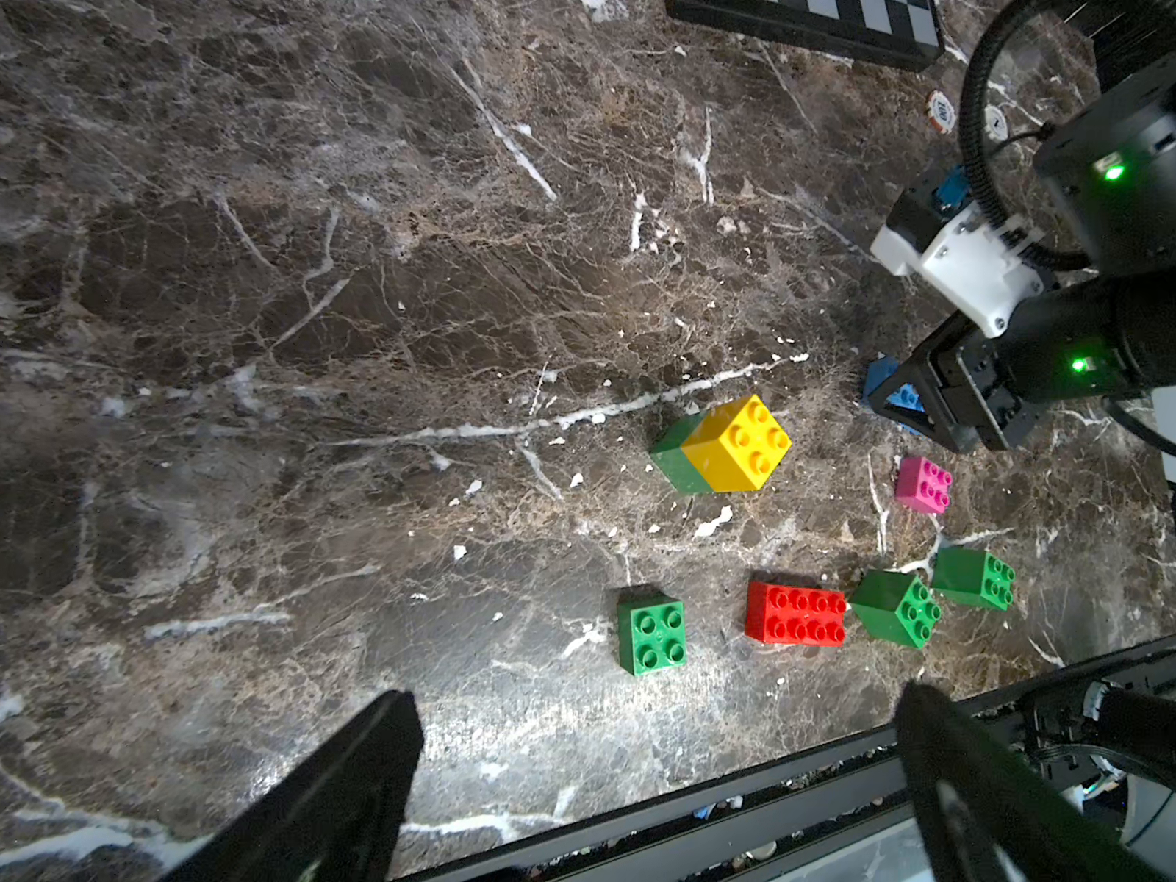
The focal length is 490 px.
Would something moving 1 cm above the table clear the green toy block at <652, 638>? No
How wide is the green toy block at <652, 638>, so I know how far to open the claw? Roughly 3.5 cm.
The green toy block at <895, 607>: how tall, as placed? I'd say 4.2 cm.
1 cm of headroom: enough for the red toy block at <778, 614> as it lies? No
